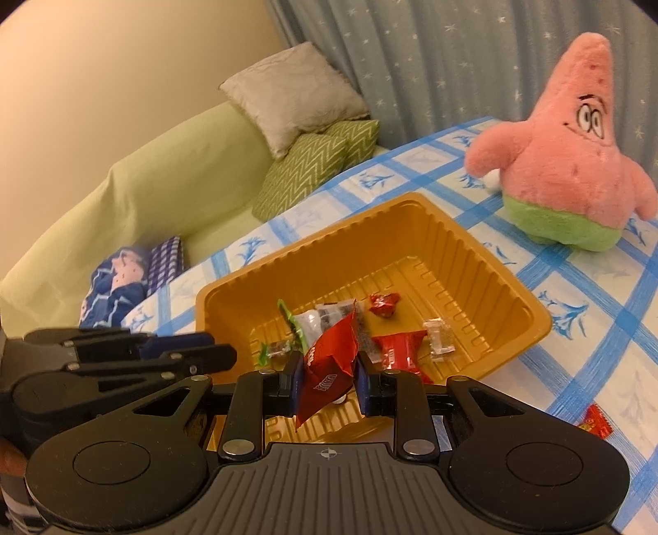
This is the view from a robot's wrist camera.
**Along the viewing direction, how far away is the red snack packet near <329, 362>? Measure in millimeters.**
128mm.

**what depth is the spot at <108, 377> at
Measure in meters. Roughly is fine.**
0.11m.

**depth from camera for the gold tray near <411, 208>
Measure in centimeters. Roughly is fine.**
32cm.

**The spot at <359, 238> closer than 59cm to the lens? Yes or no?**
Yes.

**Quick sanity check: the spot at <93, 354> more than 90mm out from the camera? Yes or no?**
Yes.

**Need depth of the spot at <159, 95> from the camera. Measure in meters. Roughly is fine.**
1.02m.

